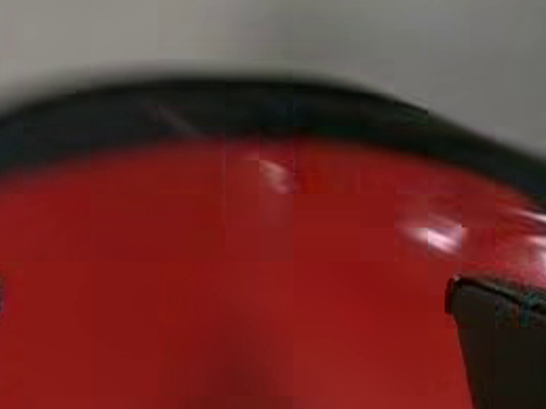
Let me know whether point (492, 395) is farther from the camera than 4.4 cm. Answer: Yes
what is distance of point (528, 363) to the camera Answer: I'd say 8.8 cm.
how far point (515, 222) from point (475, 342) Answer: approx 9.0 cm
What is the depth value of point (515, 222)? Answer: That's 18.8 cm.
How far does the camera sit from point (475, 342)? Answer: I'd estimate 10.3 cm.
